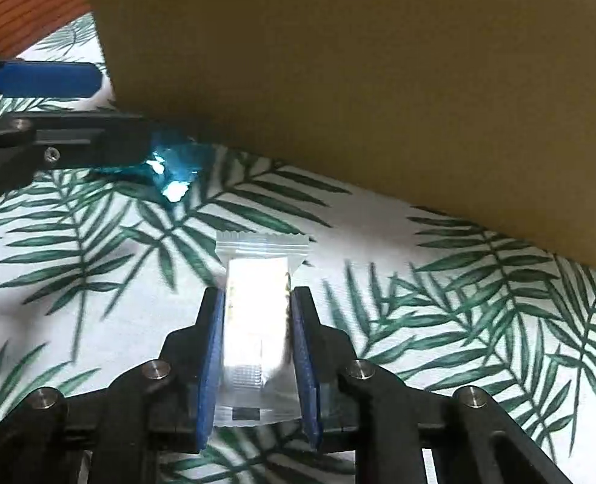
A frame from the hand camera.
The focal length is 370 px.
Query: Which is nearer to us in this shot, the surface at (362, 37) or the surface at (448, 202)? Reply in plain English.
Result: The surface at (362, 37), by the look of it.
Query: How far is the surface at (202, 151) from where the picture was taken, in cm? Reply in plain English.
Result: 19.1 cm, roughly.
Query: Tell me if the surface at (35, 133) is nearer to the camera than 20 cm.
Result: yes
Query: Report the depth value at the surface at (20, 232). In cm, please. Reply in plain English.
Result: That's 15.3 cm.
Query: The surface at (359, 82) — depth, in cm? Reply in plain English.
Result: I'd estimate 13.5 cm.
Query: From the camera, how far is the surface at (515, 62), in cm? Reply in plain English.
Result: It's roughly 10.2 cm from the lens.
